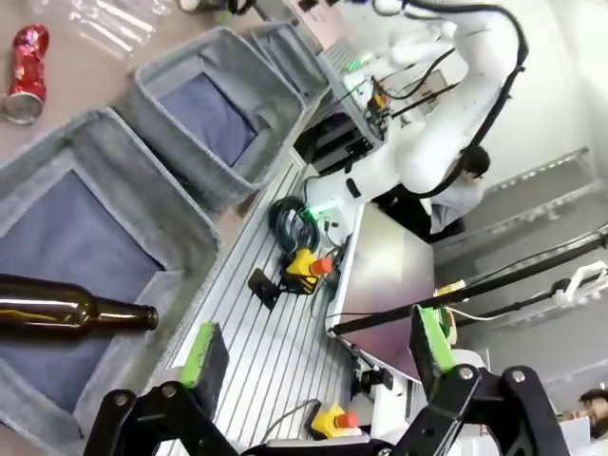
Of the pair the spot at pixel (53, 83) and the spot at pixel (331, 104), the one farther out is the spot at pixel (331, 104).
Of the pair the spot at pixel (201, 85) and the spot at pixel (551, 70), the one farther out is the spot at pixel (551, 70).
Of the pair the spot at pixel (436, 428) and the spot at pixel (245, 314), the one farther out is the spot at pixel (245, 314).
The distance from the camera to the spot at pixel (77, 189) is 32.5 cm.
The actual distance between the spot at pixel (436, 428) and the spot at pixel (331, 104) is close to 195.6 cm.
